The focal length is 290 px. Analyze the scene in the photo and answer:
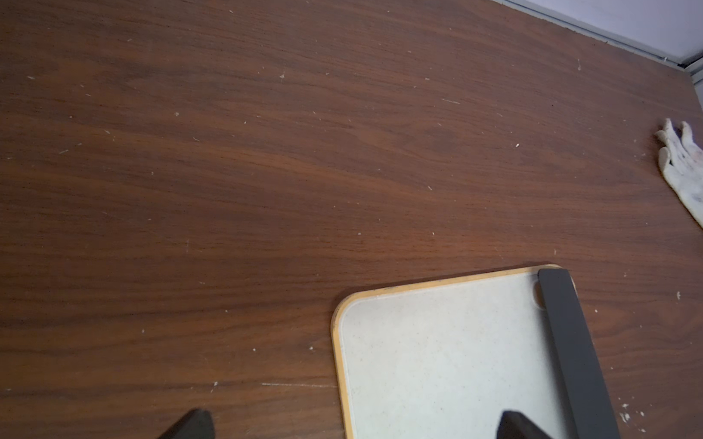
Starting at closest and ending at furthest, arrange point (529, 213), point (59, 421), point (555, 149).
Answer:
1. point (59, 421)
2. point (529, 213)
3. point (555, 149)

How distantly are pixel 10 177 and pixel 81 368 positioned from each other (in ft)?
0.39

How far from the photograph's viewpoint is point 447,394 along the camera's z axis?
8.37 inches

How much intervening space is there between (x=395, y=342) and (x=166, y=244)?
174 millimetres

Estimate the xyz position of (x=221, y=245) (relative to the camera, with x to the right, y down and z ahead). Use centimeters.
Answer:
(-9.1, 1.8, 20.3)

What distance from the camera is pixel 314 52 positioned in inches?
11.05

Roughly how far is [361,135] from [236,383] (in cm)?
20.7

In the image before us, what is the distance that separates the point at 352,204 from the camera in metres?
0.24

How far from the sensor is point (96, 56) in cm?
22.1

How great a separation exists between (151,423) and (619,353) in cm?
40.7

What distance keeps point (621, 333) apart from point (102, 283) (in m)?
0.45

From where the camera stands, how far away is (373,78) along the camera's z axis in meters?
0.29

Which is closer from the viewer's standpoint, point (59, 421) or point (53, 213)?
point (59, 421)

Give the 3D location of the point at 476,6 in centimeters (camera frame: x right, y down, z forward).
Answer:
(15.4, -24.3, 38.0)

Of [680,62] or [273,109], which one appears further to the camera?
[680,62]

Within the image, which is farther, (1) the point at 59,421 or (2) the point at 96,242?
(2) the point at 96,242

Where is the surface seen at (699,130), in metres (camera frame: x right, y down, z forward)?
(0.541, -0.130, 0.461)

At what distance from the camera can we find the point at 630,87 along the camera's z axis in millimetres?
436

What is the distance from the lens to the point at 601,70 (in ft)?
1.40

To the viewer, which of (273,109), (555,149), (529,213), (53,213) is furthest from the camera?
(555,149)

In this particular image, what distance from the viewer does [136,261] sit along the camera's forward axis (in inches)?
7.29

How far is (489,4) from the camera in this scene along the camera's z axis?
388 millimetres
